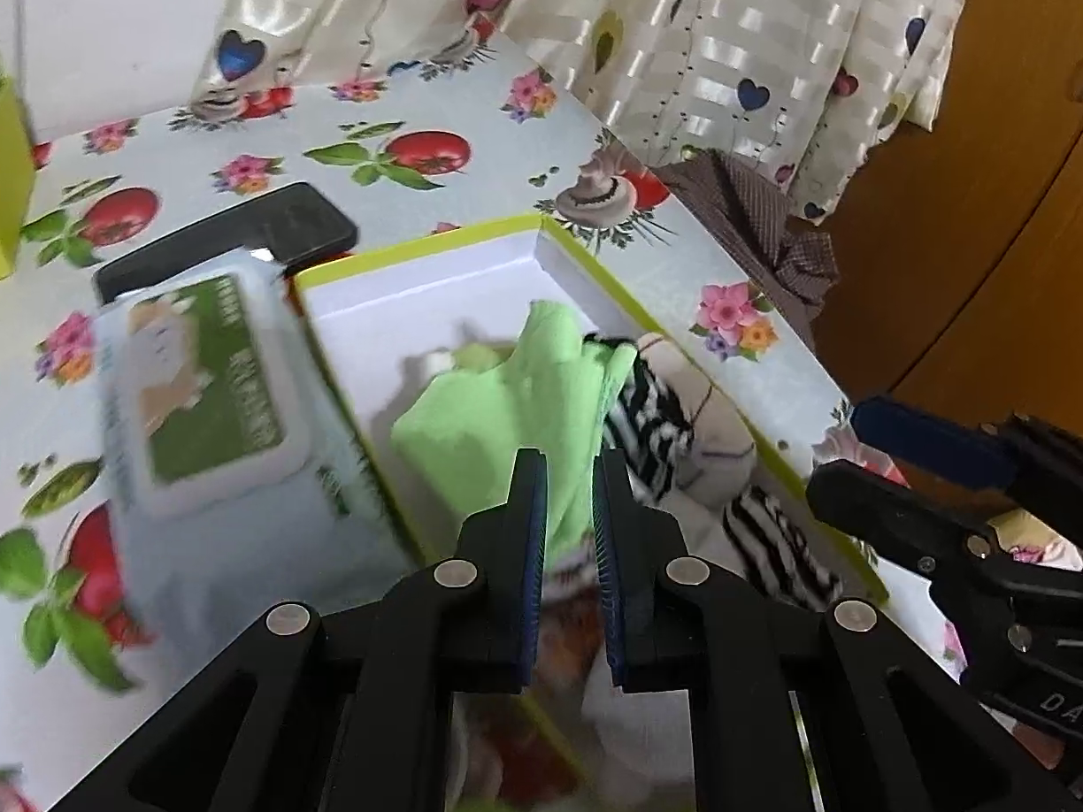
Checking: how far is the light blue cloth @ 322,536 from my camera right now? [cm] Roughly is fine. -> approx. 14 centimeters
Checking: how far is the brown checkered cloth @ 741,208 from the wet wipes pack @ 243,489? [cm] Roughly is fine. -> approx. 61 centimeters
